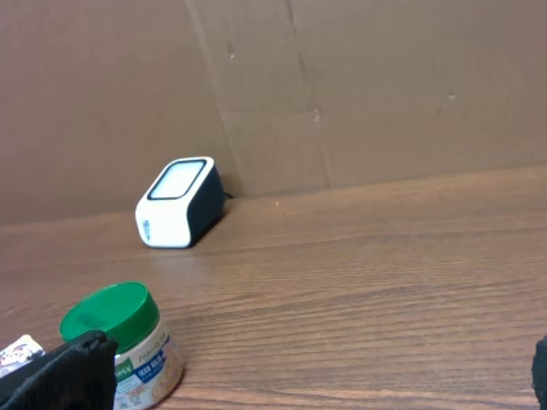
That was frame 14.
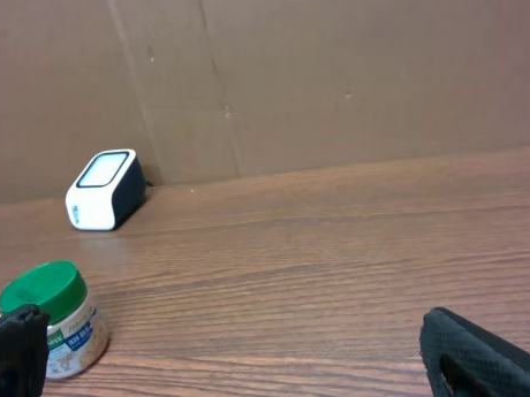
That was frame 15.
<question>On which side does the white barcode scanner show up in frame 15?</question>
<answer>left</answer>
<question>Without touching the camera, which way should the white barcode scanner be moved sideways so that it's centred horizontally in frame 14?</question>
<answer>right</answer>
